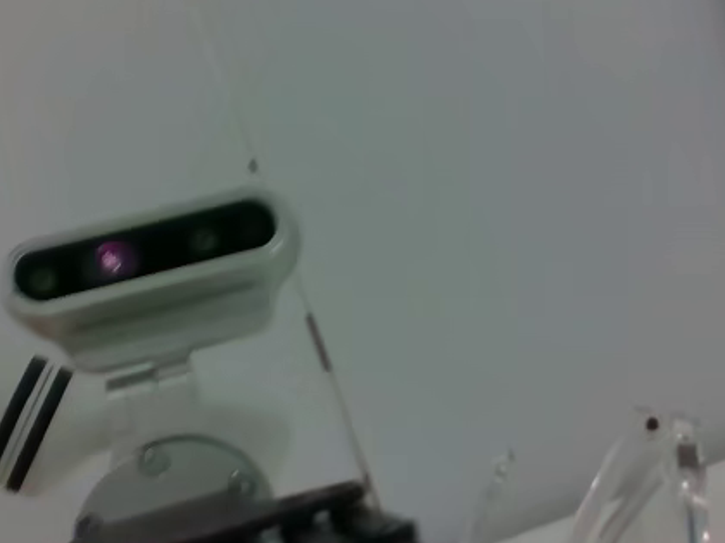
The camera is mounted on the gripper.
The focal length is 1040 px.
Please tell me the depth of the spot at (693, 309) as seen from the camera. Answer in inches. 30.6 in.
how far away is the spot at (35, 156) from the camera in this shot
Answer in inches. 27.2 in.
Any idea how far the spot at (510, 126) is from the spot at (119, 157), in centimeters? 27.1 cm.
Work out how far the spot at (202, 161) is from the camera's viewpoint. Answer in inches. 27.9 in.
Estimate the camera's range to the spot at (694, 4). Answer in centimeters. 75.5 cm.
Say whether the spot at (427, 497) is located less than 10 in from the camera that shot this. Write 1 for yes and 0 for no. 0
